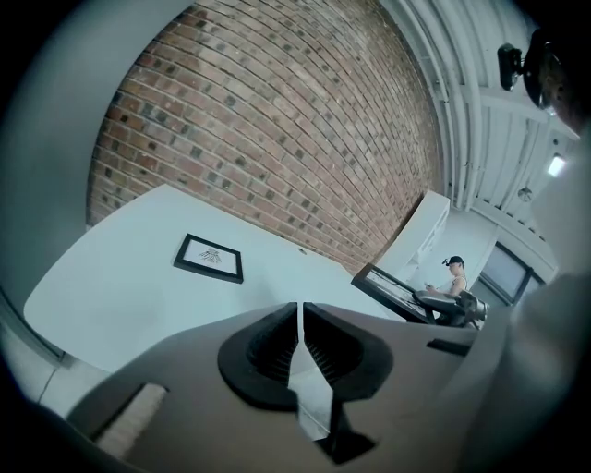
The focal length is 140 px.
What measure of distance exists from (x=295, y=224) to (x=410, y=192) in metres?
1.246

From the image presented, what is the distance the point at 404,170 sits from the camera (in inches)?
37.23

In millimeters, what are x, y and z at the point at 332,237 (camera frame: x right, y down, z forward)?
(250, 15, 979)

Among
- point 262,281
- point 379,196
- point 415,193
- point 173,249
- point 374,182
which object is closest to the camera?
point 173,249

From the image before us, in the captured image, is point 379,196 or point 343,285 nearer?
point 343,285

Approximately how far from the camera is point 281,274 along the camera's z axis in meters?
0.461

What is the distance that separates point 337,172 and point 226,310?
787 mm

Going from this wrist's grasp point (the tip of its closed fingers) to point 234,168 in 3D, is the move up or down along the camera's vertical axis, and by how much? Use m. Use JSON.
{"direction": "up", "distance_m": 0.334}

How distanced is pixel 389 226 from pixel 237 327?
1.533m

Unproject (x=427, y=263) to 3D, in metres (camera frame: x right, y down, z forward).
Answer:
(1.981, 0.431, 1.673)

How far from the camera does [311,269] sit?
66.6 cm

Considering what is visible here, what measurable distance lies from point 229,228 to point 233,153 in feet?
1.002

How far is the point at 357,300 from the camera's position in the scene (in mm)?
671

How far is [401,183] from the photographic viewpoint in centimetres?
101.0

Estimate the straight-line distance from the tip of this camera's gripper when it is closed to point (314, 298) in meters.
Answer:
0.386

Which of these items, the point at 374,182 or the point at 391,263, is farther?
the point at 391,263

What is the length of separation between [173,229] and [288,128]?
0.576 metres

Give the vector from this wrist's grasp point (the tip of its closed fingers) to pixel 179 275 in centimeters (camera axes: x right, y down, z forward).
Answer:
(-23.5, 2.4, 10.6)

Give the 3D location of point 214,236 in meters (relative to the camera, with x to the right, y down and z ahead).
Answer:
(-0.259, 0.001, 0.398)

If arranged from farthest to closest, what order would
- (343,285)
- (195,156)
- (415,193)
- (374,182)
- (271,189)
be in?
(415,193) → (374,182) → (343,285) → (271,189) → (195,156)

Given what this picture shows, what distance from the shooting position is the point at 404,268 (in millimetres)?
1687

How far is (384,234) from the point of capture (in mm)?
1287

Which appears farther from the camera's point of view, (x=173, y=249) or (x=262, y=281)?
(x=262, y=281)

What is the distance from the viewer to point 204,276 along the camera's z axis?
256mm

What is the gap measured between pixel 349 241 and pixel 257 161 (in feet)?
2.894

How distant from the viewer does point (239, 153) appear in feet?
1.640

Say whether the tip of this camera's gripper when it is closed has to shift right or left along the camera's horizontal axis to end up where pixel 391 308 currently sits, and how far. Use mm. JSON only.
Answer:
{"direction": "right", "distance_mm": 137}
